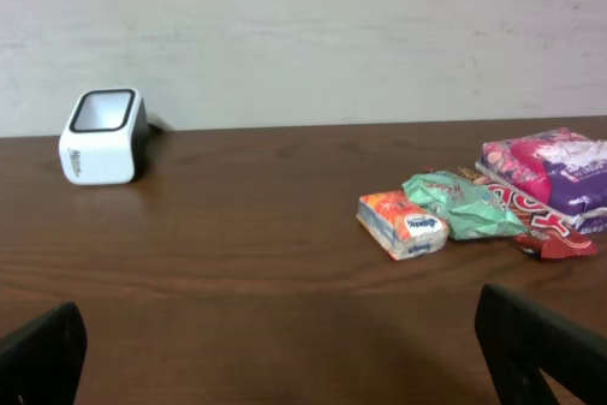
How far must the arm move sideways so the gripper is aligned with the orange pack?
4.6 inches right

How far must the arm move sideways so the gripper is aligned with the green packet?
6.7 inches right

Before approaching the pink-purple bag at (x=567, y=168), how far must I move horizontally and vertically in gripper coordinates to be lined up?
10.8 inches right; 2.5 inches down

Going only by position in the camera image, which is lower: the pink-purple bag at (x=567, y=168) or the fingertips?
the fingertips

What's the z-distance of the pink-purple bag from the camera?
14.1 inches

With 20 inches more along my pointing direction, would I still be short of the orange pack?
no

